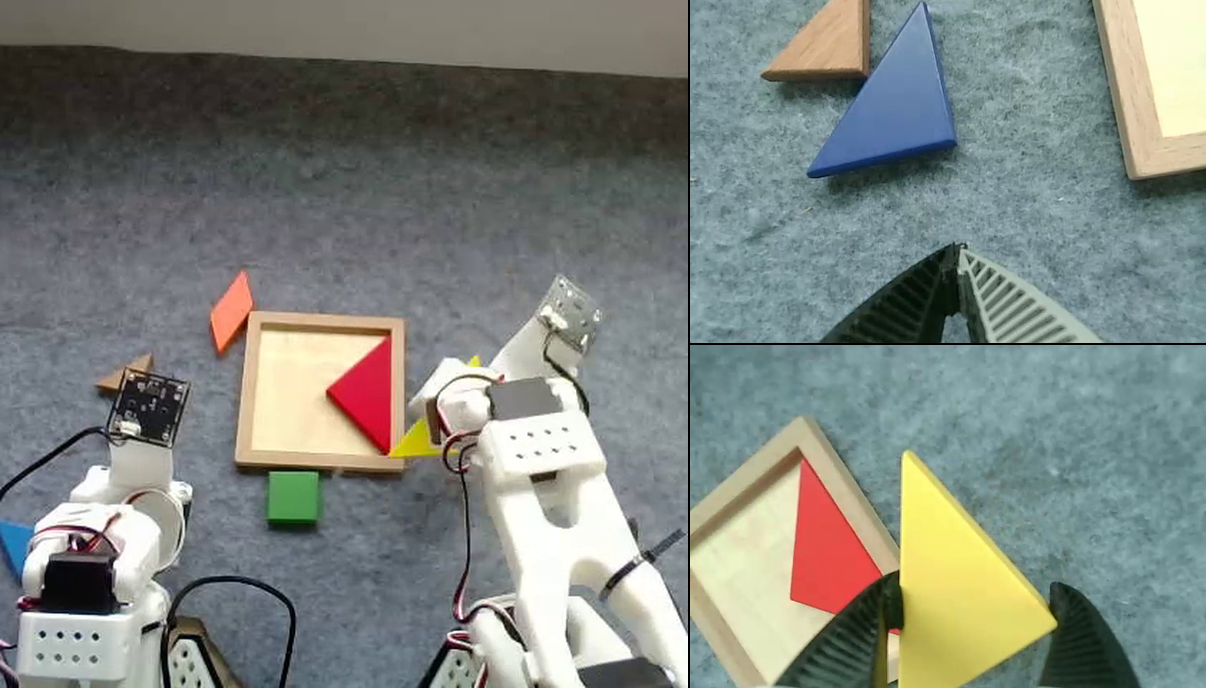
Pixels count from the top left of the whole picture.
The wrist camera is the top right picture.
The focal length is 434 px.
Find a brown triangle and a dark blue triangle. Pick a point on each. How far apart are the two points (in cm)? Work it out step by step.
Brown triangle: at (828, 40), depth ≈ 13.7 cm
Dark blue triangle: at (890, 107), depth ≈ 13.4 cm
Gap across the image ≈ 3.0 cm
Depth gap = 13.7 - 13.4 = 0.3 cm
Distance = sqrt(gap across the image^2 + depth gap^2) = sqrt(3.0^2 + 0.3^2) = 3.0 cm
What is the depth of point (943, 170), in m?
0.140
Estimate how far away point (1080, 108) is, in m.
0.137
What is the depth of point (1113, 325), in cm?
13.0
